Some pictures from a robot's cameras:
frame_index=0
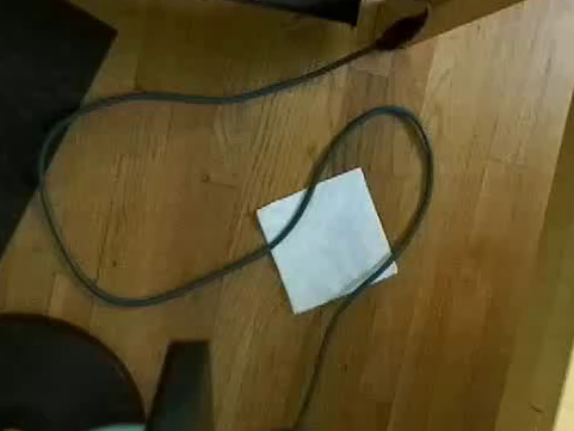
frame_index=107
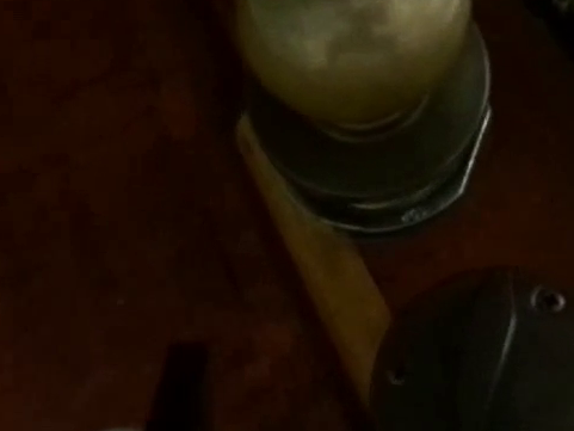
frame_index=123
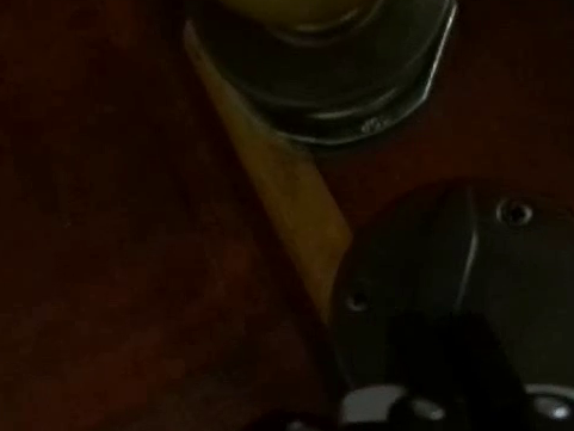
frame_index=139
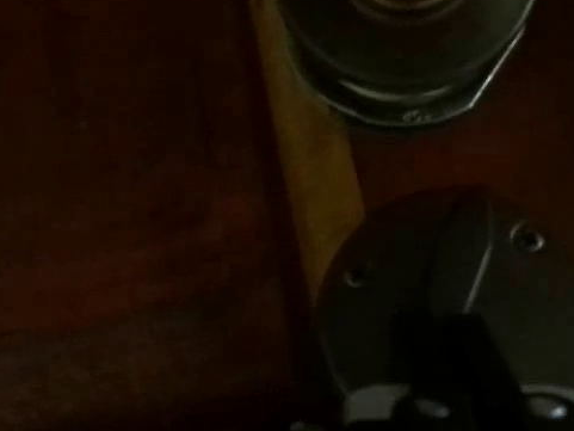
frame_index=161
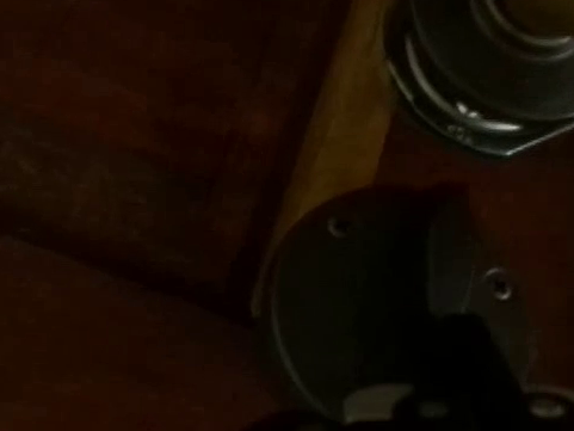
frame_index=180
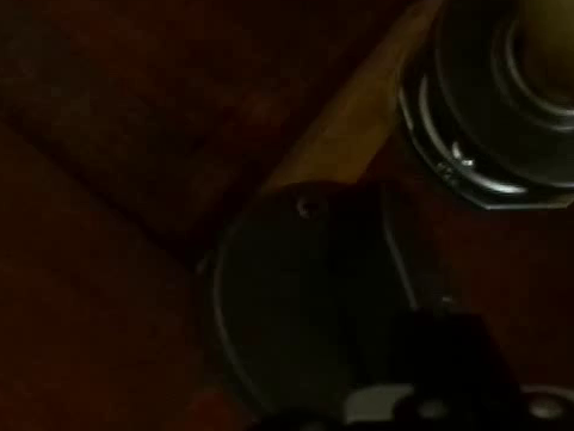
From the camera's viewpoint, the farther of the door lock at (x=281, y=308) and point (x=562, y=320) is point (x=562, y=320).
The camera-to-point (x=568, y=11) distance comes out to 0.190 metres.
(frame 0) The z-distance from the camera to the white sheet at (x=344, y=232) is 1.169 metres.
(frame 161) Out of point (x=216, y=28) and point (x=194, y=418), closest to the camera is point (x=194, y=418).
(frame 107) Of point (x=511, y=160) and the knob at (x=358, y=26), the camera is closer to the knob at (x=358, y=26).
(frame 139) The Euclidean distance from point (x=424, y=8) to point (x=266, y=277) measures 0.076 metres.
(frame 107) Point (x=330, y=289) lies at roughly 0.237 metres from the camera.
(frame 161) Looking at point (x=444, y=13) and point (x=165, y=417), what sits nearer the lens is point (x=165, y=417).
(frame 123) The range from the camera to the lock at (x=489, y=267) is 0.194 metres.
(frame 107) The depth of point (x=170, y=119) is 0.288 metres.
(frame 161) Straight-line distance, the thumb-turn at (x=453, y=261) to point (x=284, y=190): 0.050 metres.
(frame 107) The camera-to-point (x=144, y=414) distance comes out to 0.247 metres.
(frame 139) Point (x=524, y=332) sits 0.191 metres from the camera.
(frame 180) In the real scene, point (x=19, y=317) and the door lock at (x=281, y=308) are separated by 0.053 metres, point to point.
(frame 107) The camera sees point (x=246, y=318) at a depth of 0.252 metres.
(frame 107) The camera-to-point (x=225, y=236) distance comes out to 0.265 metres.
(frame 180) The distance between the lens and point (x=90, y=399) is 0.170 metres.
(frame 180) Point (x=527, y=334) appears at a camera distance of 0.218 metres.
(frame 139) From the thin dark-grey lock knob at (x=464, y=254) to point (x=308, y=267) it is 0.042 metres.
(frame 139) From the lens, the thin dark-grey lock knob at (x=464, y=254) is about 0.197 metres away.
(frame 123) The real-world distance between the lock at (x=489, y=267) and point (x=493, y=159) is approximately 0.032 metres.
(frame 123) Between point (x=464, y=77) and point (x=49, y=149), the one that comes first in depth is point (x=464, y=77).
